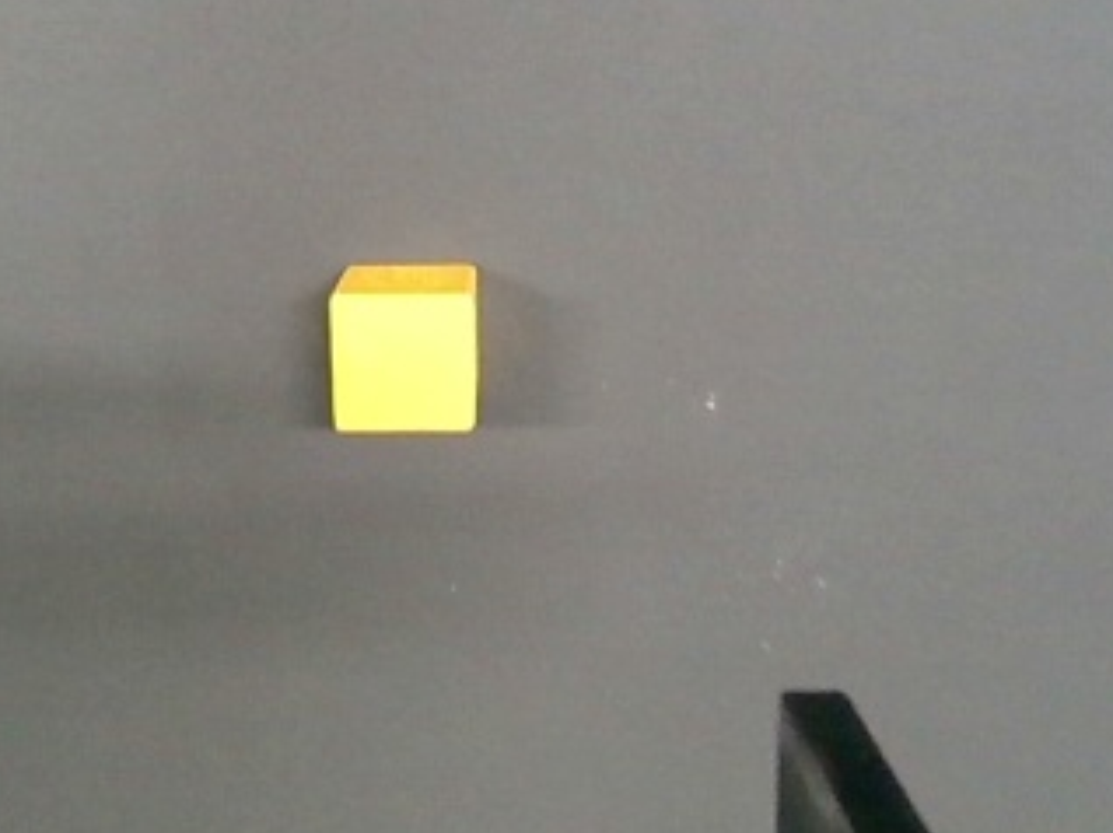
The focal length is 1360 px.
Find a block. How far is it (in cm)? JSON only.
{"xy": [404, 348], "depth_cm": 47.2}
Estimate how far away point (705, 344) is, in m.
0.516
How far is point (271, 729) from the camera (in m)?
0.555
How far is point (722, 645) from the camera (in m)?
0.540
